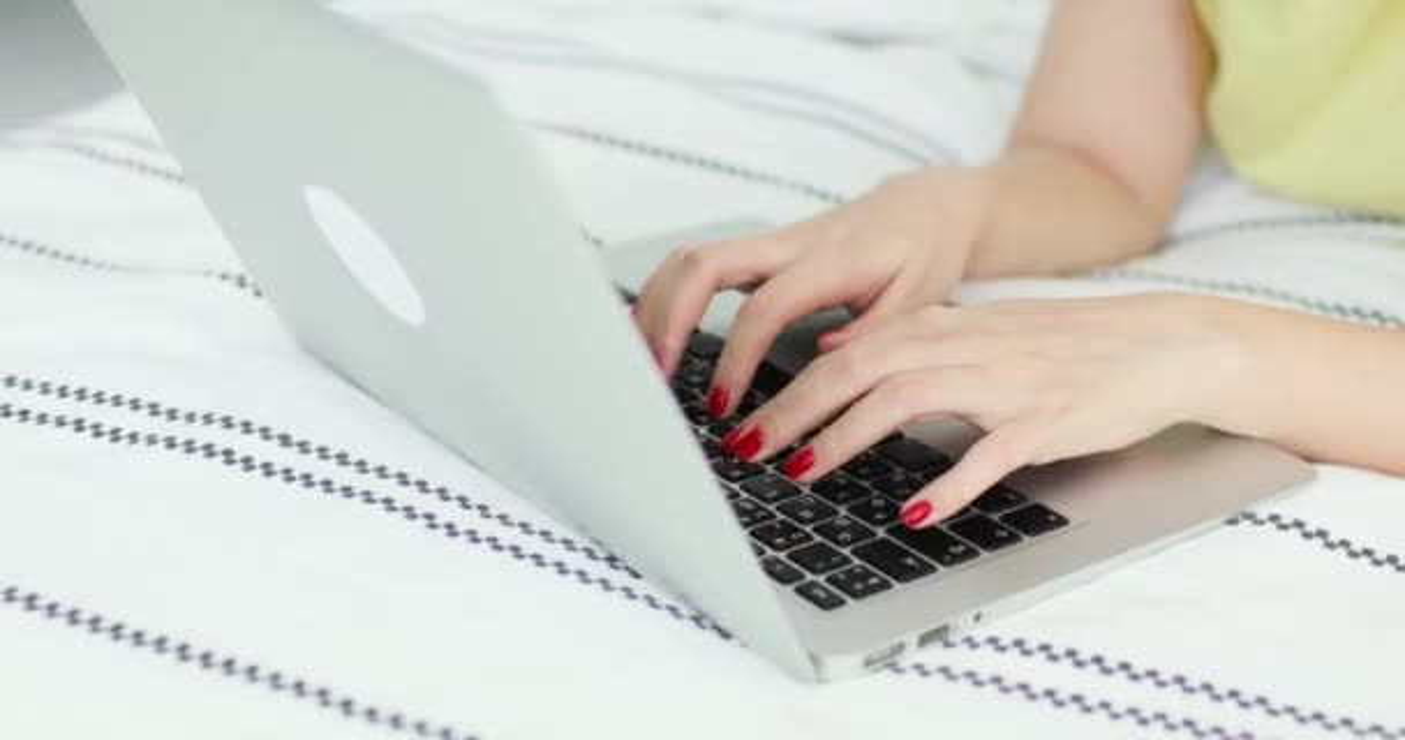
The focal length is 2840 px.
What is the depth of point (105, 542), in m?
0.881
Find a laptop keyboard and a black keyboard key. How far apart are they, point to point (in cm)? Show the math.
Laptop keyboard: pixel (844, 505), depth: about 90.4 cm
Black keyboard key: pixel (893, 560), depth: about 86.8 cm
Offset in the image plane: about 2.0 cm
Depth offset = 90.4 - 86.8 = 3.6 cm
Distance = sqrt(offset in the image plane^2 + depth offset^2) = sqrt(2.0^2 + 3.6^2) = 4.1 cm
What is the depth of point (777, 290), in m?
1.004
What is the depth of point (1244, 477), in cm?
93.7
